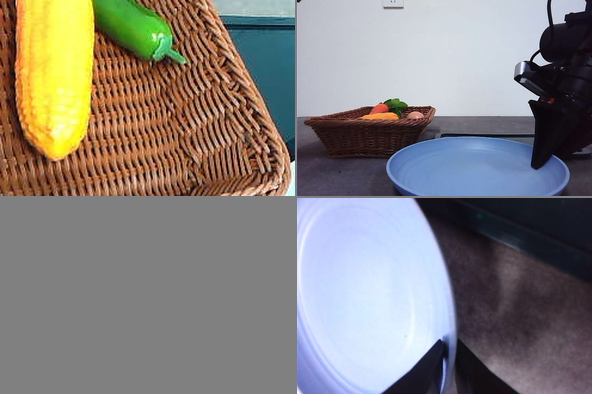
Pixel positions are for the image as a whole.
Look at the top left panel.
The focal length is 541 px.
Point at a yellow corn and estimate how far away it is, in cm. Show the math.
Position in the image: (54, 57)
Opposite edges: (16, 62), (92, 63)
Apparent size = sqrt((92 - 16)^2 + (63 - 62)^2) = 76 px
True size: about 4.3 cm
Distance from the camera = focal length * true size / apparent size = 541 * 4.3 / 76 = 30.6 cm
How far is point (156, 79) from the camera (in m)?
0.395
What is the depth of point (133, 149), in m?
0.359
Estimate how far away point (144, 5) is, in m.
0.414
